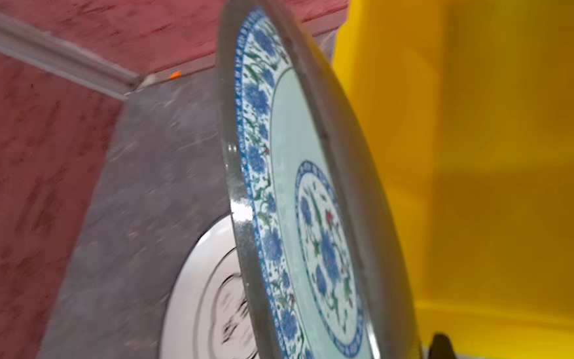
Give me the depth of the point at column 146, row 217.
61.4 centimeters
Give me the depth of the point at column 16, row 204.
74.8 centimeters
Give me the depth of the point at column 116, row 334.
58.3 centimeters
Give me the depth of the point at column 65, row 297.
71.2 centimeters
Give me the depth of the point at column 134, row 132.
71.9 centimeters
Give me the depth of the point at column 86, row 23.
67.0 centimeters
